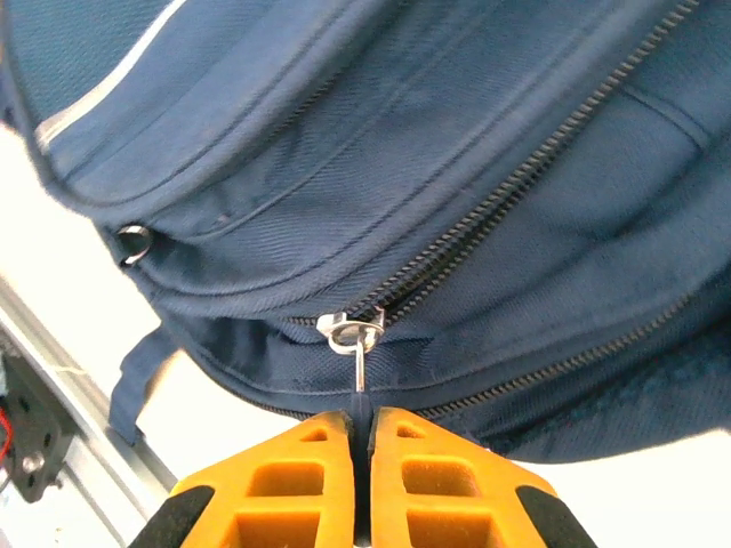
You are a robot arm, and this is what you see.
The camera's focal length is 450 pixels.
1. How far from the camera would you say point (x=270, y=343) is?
Looks like 5.4 inches.
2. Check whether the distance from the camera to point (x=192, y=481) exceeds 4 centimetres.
yes
